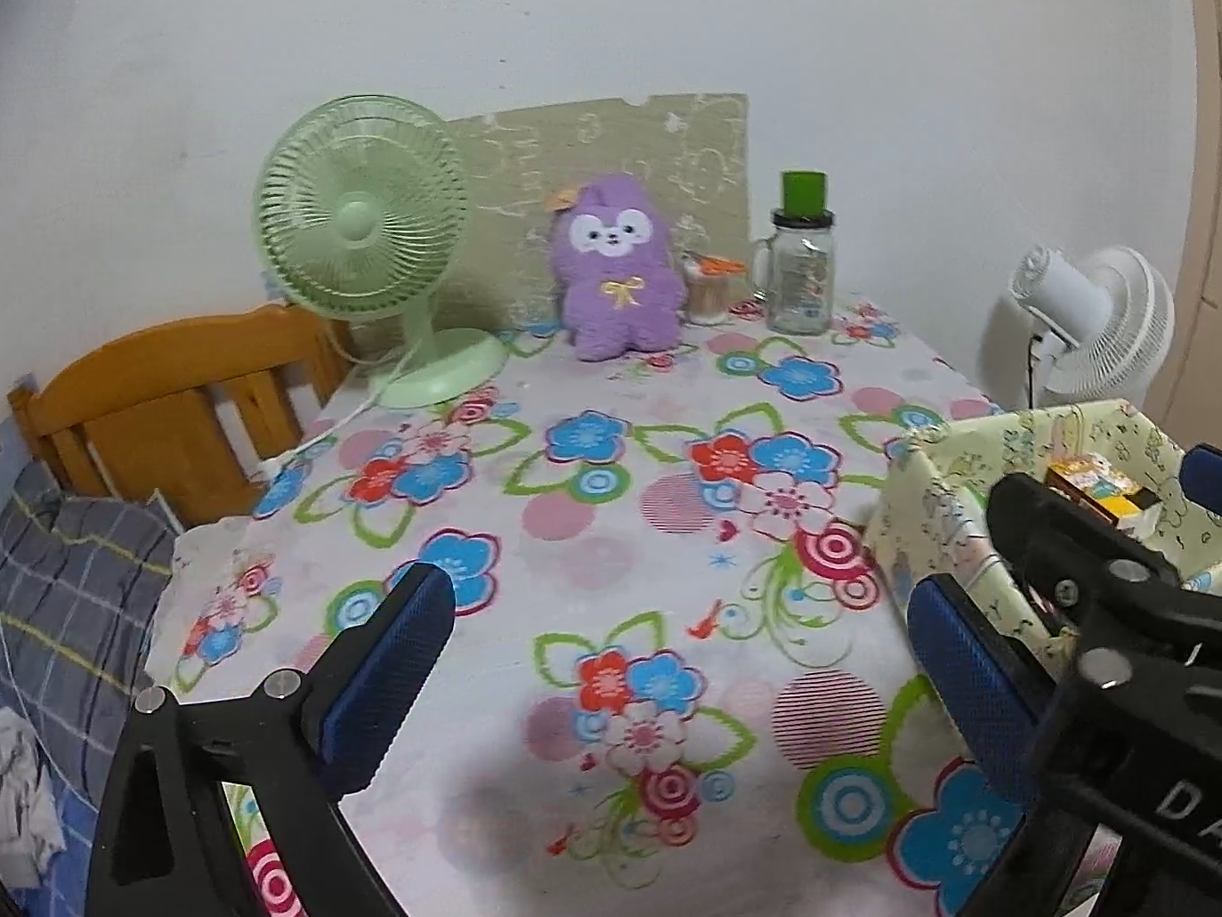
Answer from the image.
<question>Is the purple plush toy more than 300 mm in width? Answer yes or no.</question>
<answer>no</answer>
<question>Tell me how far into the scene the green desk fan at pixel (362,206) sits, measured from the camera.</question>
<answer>395 mm</answer>
